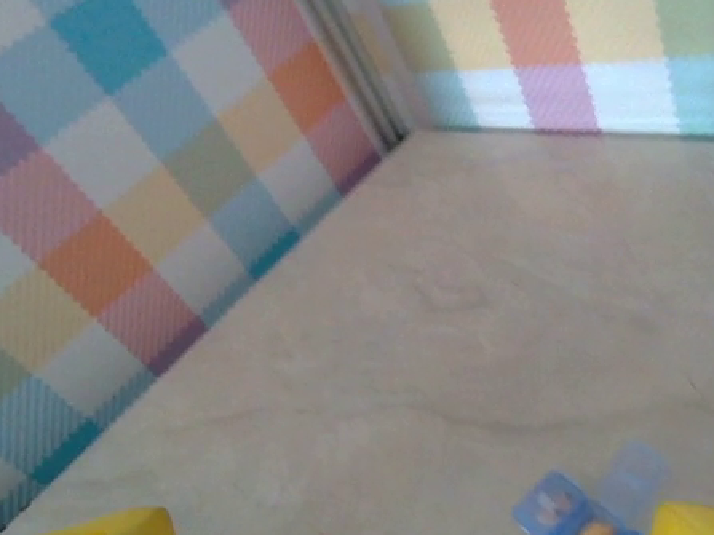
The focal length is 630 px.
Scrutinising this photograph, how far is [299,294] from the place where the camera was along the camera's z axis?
0.704m

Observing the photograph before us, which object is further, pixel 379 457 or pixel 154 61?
pixel 154 61

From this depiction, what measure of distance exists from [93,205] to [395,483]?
1.551 feet

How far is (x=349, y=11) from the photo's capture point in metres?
0.820

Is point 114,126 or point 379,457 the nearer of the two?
point 379,457

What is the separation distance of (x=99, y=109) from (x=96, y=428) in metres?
0.370

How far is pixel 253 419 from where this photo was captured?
58.2 cm

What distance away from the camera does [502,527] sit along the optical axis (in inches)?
14.97

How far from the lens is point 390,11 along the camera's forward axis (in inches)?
30.04

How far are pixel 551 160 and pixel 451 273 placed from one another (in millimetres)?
176

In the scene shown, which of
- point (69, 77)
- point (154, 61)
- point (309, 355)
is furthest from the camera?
point (154, 61)

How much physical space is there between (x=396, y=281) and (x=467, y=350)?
14.2 cm

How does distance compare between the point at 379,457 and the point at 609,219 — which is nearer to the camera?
the point at 379,457

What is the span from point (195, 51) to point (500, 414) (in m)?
0.551

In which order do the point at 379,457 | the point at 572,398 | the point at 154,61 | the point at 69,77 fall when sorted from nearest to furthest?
the point at 572,398 → the point at 379,457 → the point at 69,77 → the point at 154,61

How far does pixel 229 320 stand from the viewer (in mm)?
738

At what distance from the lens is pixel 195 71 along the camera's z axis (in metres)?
0.756

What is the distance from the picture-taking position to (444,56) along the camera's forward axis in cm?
75.0

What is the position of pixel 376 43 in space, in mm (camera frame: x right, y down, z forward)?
(26, -288, 827)

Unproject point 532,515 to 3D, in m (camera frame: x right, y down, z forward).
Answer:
(0.104, 0.146, 0.356)

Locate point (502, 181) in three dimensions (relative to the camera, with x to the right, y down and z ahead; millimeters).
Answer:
(157, -92, 672)

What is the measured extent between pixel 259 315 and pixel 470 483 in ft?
1.188

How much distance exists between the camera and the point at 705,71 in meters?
0.524
